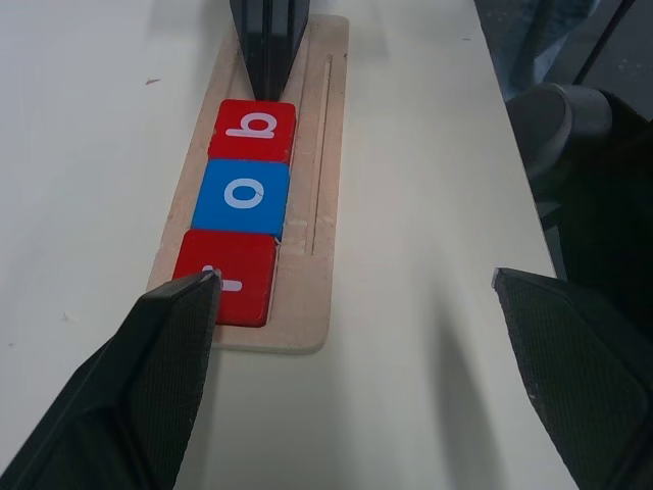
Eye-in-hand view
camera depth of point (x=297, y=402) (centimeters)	11.8
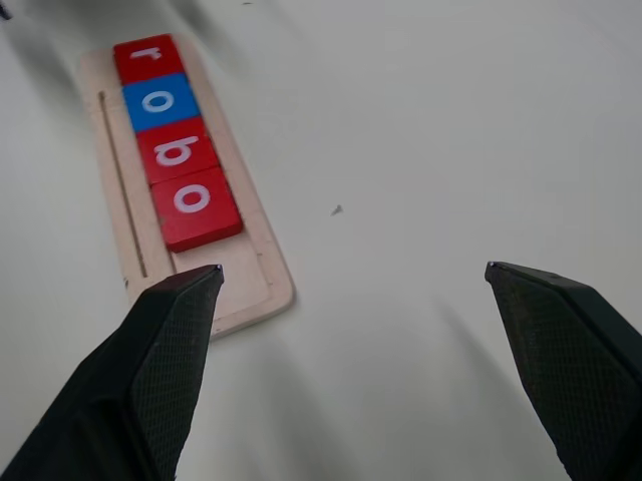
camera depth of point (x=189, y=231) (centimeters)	15.5
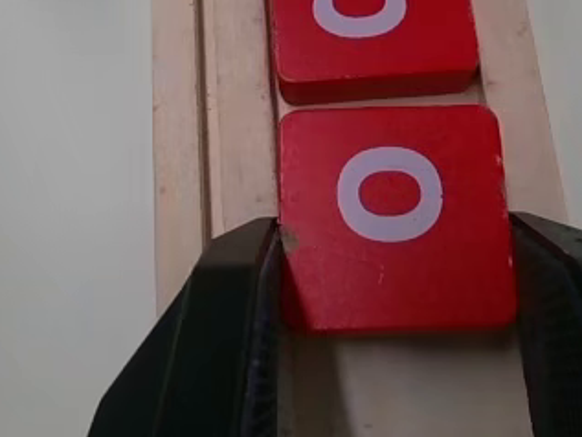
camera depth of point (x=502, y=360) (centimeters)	9.8
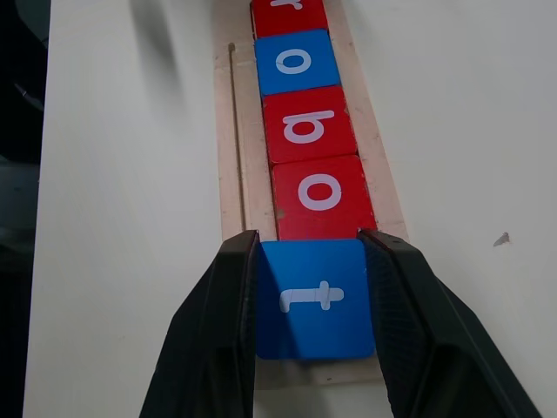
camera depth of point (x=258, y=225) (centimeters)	11.4
